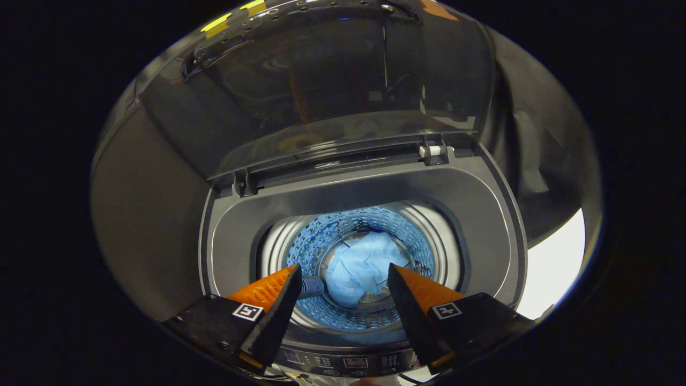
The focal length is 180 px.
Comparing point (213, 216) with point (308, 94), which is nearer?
point (308, 94)

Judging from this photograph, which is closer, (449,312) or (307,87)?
(449,312)

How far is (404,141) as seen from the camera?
0.588 feet

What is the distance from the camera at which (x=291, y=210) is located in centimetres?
24.3

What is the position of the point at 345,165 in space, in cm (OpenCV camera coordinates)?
(-0.2, -4.6, 20.2)

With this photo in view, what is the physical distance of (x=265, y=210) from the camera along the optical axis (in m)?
0.232

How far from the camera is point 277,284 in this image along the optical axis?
0.347ft

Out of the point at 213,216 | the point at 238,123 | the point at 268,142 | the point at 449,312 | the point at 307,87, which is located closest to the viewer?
the point at 449,312

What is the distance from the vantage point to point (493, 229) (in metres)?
0.145

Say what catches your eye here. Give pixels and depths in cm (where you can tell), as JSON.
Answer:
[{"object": "top-loading washing machine", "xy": [482, 215], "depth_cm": 16.4}, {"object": "crumpled light blue garment", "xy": [362, 265], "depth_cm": 25.4}, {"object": "dark see-through lid", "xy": [332, 80]}, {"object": "round drum", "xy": [321, 236], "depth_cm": 28.0}, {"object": "control panel", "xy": [348, 363]}]

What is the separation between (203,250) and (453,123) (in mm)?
368

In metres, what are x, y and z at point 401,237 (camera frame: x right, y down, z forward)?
(0.086, 0.068, 0.266)

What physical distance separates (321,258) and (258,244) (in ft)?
0.363

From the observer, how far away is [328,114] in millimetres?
147

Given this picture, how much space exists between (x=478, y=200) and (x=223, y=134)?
305mm

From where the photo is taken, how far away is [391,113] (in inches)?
5.80

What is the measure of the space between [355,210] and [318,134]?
140mm

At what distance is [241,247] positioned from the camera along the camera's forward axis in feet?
0.723
